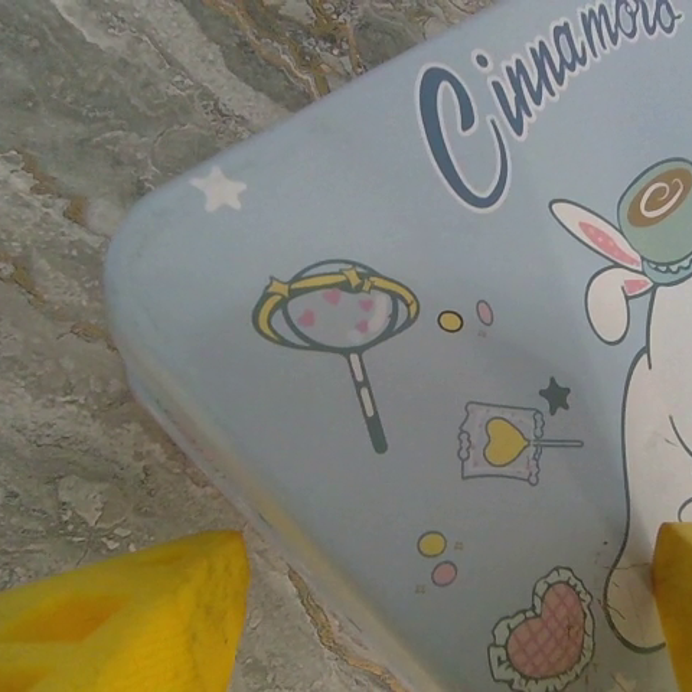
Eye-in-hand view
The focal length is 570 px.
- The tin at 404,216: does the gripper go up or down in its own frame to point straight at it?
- up
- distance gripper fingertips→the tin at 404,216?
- approx 5.5 cm
